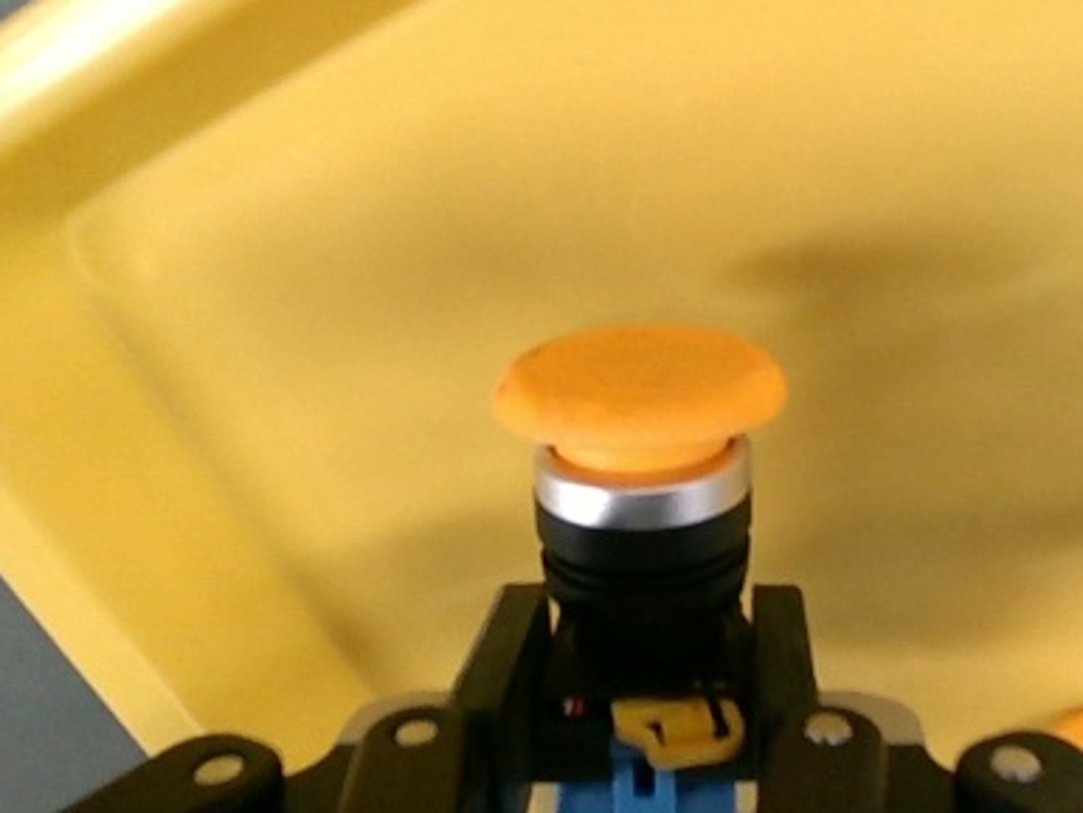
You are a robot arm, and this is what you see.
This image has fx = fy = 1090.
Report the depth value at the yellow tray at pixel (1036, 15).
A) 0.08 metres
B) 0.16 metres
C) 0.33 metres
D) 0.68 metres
B)
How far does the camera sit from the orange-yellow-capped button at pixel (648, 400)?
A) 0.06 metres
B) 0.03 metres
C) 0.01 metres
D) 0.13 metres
D)
